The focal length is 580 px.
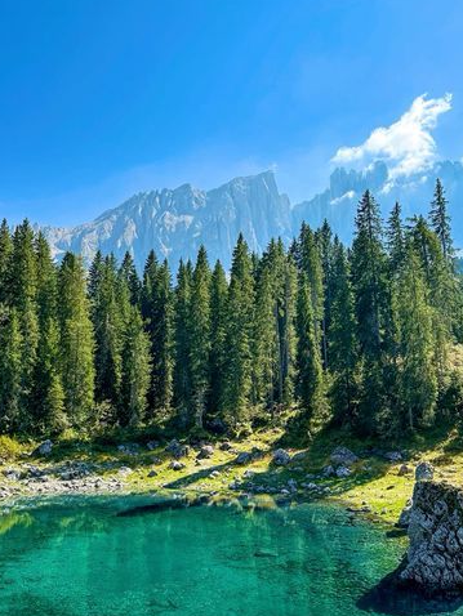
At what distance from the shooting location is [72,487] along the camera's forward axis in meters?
56.0

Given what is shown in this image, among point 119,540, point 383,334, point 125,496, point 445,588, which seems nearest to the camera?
point 445,588

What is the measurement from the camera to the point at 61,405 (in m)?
72.2

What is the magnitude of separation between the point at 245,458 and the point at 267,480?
7.46m

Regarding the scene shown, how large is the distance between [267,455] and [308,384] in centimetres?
1156

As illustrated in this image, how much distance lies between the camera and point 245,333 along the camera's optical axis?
7537cm

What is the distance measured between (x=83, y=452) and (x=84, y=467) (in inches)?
185

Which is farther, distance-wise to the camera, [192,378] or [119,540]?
[192,378]

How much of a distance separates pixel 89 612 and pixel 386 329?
46541 mm

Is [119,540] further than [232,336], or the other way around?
[232,336]

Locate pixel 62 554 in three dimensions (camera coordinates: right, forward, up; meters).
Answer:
(-10.30, 35.72, -15.06)

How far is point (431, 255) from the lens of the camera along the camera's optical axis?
7519cm

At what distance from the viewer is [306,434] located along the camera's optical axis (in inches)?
2582

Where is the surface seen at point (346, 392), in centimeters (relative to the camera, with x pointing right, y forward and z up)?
(1284, 6566, -947)

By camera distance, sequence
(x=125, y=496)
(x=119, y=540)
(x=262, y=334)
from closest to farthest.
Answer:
(x=119, y=540) → (x=125, y=496) → (x=262, y=334)

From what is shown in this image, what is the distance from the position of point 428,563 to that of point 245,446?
41846 mm

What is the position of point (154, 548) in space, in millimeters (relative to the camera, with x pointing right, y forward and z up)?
(-4859, 36866, -15101)

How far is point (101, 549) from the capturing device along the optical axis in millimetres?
36883

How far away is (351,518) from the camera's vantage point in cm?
4054

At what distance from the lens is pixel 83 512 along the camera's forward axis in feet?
156

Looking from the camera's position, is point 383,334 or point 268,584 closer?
point 268,584

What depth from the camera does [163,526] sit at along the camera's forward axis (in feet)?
139

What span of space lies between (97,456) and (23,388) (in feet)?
43.8
